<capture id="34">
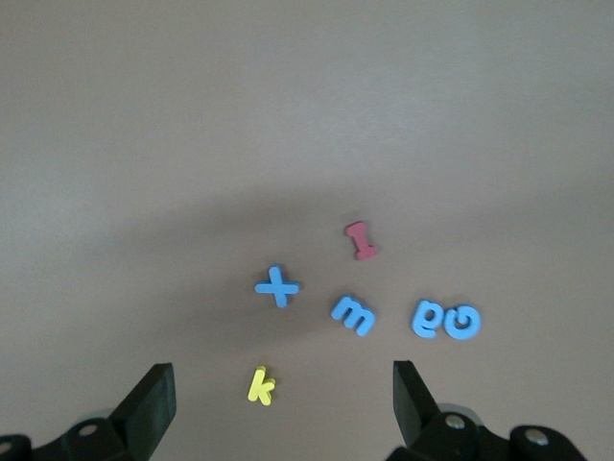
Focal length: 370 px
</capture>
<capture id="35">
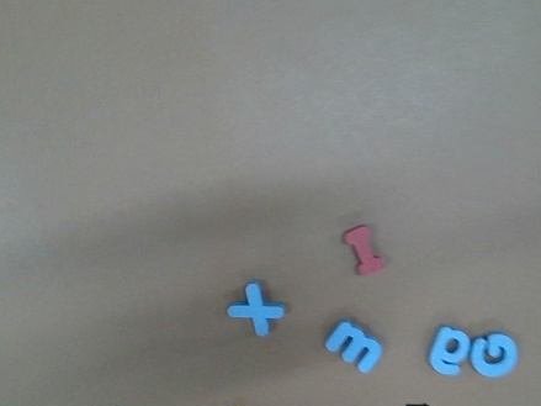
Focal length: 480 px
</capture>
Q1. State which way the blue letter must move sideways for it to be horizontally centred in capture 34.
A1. Left.

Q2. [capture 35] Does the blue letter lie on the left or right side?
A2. Right.

